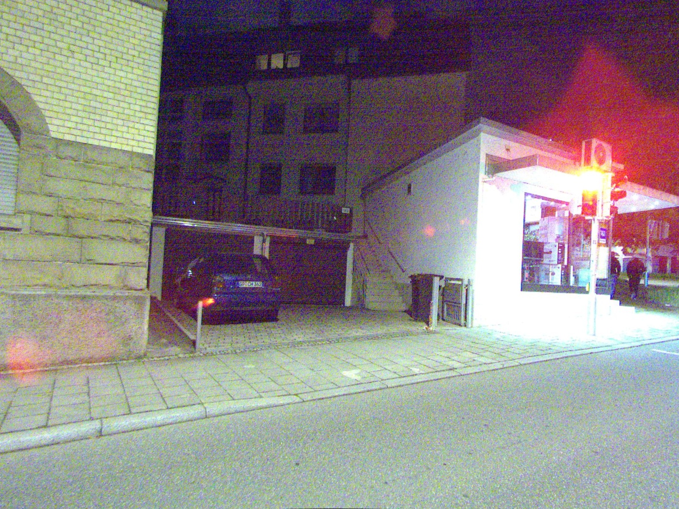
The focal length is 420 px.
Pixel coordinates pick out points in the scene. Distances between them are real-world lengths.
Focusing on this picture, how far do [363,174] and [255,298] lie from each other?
10.5m

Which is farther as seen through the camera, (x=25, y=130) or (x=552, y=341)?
(x=552, y=341)

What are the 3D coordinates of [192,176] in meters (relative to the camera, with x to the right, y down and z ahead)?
(-6.80, -3.45, 19.28)

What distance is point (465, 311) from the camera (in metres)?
8.82

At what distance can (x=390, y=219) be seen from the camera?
45.2ft

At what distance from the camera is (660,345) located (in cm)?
774

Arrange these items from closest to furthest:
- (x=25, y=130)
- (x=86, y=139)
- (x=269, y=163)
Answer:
(x=25, y=130) < (x=86, y=139) < (x=269, y=163)

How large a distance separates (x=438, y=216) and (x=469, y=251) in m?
1.72

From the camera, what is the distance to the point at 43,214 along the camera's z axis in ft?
16.5

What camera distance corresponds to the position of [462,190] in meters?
9.45

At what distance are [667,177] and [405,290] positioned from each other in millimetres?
10384

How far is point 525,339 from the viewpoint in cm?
748

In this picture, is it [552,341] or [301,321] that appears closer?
[552,341]

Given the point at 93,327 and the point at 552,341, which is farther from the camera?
the point at 552,341

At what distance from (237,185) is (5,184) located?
46.4ft

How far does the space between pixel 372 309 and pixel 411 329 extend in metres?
3.08

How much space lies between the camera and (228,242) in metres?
12.5

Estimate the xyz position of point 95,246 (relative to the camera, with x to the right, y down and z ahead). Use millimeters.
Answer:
(-3146, -97, 5368)

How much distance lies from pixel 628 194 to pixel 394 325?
282 inches

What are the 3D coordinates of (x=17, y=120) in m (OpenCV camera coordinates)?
(-3.77, -1.51, 4.88)

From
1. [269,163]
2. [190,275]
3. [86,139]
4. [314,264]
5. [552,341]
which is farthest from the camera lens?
[269,163]

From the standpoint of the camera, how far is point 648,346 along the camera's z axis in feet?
24.8

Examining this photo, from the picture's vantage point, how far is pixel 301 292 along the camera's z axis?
522 inches
